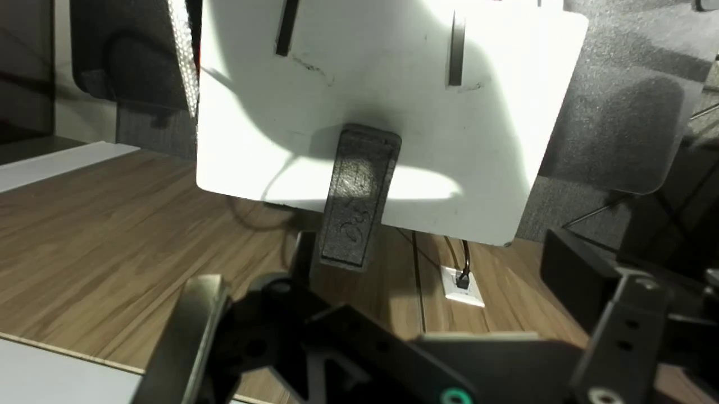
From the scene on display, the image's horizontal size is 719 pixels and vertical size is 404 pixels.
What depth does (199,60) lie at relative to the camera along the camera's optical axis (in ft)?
1.244

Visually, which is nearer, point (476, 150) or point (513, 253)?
point (476, 150)

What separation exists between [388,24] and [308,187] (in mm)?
157

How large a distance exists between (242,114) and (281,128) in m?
0.037

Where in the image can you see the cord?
(467, 255)

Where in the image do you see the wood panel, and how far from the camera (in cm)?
(141, 253), 77.4 cm

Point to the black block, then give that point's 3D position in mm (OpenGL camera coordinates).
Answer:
[360, 196], at (2, 5, -356)

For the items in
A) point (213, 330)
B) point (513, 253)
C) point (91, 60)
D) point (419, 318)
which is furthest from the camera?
point (513, 253)

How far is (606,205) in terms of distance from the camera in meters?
1.317

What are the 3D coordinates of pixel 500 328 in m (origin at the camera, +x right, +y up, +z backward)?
(0.281, -0.249, -0.815)

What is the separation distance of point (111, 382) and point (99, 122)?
44.45 inches

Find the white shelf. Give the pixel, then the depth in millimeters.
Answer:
(438,128), 355 millimeters

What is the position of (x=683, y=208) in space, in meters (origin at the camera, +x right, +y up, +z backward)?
(1.013, -0.017, -1.286)

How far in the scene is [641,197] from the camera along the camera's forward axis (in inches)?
51.13

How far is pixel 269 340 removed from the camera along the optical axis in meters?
0.116

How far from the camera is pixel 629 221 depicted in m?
1.321

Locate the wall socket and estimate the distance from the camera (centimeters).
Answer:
[471,294], 92.0 centimeters

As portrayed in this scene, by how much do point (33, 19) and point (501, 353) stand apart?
1.653 meters

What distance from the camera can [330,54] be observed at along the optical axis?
0.347 metres

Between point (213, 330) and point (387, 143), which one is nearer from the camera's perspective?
point (213, 330)

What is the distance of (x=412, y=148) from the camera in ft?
1.189

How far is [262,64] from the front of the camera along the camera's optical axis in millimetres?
355
